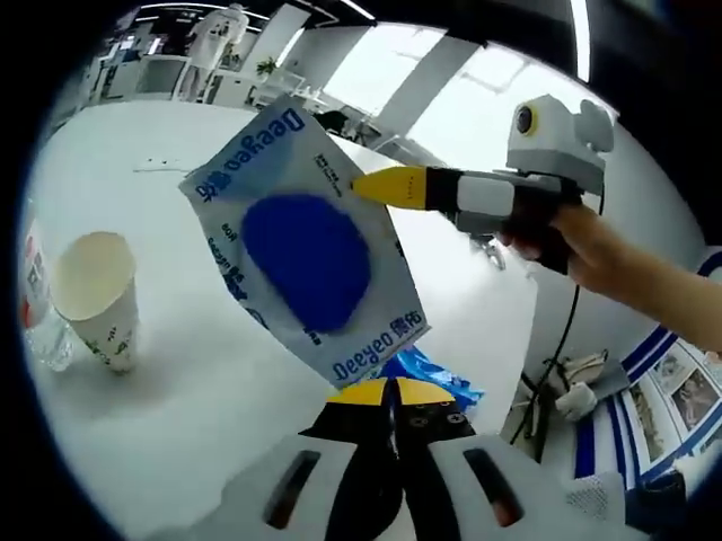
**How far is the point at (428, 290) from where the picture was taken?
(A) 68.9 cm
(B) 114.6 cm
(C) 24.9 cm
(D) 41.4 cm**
D

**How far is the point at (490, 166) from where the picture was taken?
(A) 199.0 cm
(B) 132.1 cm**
A

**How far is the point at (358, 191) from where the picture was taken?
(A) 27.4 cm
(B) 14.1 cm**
B

